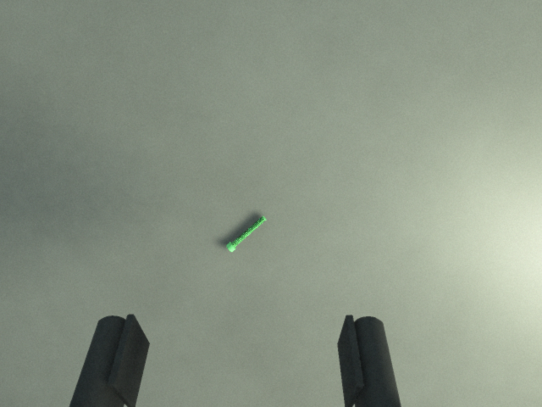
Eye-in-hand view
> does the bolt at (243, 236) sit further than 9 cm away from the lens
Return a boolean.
true
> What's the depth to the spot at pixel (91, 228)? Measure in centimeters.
19.1 cm
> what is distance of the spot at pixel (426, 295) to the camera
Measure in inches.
8.5 in
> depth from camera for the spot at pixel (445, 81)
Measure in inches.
7.3 in
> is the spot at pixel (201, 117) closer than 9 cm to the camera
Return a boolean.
false
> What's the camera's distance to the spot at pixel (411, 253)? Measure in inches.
8.2 in
